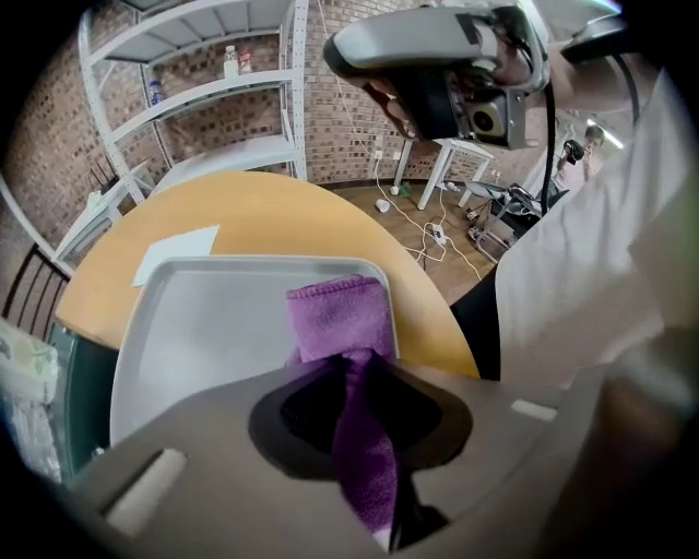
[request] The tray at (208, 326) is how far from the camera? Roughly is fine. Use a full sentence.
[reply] The camera depth at the tray at (208, 326) is 12 cm.
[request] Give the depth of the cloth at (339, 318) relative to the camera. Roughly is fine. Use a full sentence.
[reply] The distance from the camera to the cloth at (339, 318) comes out to 9 cm.
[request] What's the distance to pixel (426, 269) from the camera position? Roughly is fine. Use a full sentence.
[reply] From the look of it, pixel (426, 269) is 118 cm from the camera.
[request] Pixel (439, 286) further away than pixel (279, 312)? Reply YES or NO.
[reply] YES
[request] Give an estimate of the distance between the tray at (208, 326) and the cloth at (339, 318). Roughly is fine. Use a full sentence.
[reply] The straight-line distance between the tray at (208, 326) and the cloth at (339, 318) is 13 cm.
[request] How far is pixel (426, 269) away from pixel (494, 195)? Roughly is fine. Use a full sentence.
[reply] distance from pixel (426, 269) to pixel (494, 195) is roughly 104 cm
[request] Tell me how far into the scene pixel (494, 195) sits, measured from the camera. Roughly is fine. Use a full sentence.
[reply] Pixel (494, 195) is at a depth of 116 cm.
